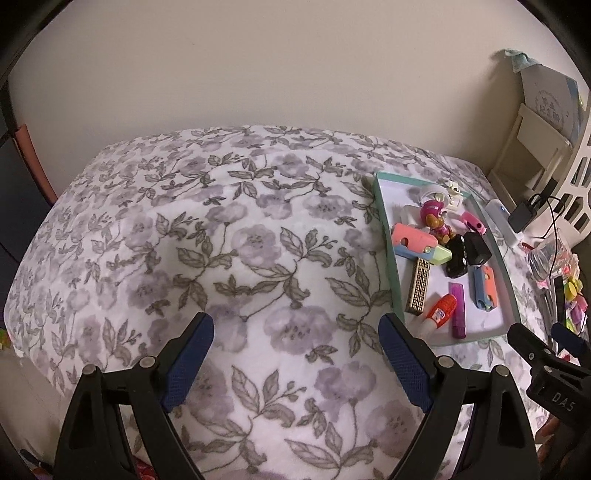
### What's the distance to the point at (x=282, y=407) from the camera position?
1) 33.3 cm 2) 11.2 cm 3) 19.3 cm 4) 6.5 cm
3)

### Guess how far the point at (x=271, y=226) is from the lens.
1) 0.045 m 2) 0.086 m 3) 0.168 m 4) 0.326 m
4)

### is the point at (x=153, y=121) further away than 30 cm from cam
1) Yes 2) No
1)

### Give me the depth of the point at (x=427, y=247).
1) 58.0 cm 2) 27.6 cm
2)

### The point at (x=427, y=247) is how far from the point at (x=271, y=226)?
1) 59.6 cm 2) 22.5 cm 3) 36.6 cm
2)

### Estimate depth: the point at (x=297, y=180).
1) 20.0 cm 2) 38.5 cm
2)

